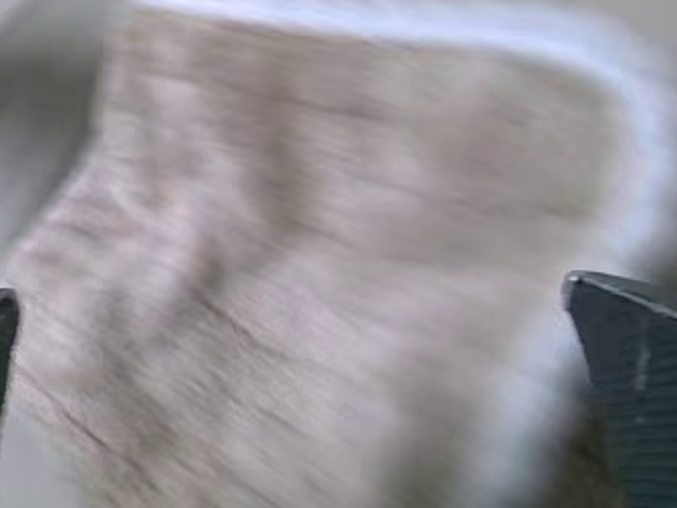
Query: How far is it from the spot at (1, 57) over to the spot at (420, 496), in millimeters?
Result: 280 millimeters
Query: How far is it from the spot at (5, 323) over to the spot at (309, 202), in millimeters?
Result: 91 millimeters
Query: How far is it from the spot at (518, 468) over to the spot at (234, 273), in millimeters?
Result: 78 millimeters
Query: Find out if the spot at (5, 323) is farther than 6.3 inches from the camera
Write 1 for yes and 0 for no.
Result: 0
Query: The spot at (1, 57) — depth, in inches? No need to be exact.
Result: 13 inches
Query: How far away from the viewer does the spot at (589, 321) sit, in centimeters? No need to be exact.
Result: 10 centimeters
